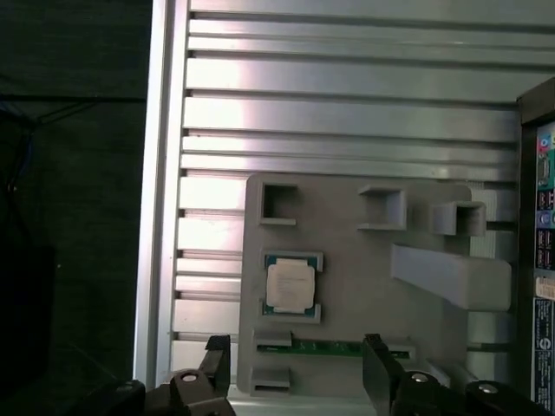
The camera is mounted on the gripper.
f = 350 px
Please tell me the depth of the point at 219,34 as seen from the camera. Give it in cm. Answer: 34.5 centimeters.
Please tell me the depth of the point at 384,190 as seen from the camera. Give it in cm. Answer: 29.5 centimeters.
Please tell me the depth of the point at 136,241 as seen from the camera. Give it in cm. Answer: 117.7 centimeters.
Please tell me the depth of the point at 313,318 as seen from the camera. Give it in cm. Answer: 31.4 centimeters.
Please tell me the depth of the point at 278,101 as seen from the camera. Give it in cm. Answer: 34.1 centimeters.
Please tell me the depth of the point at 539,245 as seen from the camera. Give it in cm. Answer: 31.2 centimeters.
